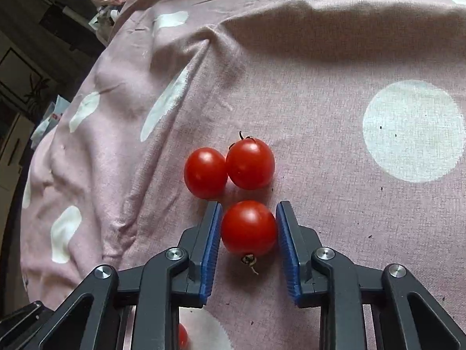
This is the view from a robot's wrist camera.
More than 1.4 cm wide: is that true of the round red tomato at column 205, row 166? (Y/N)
Y.
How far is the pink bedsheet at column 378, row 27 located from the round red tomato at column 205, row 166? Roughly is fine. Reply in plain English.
I'd say 15 cm.
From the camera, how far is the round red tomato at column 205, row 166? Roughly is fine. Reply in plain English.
About 13 cm from the camera.
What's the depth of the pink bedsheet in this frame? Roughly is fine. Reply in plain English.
Around 14 cm.
